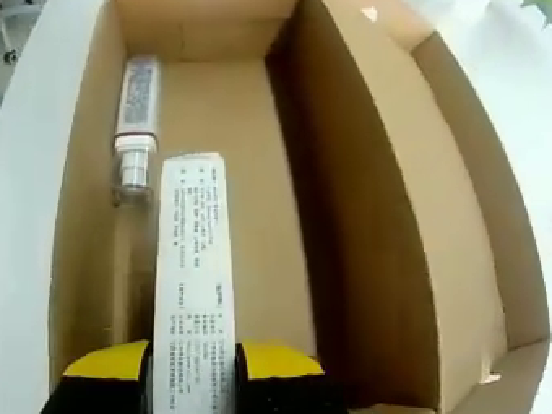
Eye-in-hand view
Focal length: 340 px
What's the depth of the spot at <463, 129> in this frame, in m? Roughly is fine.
Roughly 0.27 m from the viewpoint.

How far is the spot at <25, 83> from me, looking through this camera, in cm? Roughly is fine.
About 24 cm from the camera.

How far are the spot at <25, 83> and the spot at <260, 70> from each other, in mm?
About 224 mm, straight-line.

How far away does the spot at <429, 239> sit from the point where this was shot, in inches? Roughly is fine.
I'd estimate 6 in.

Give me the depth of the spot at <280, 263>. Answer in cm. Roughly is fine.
Estimated at 22 cm.

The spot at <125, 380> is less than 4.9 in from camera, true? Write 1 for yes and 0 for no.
1

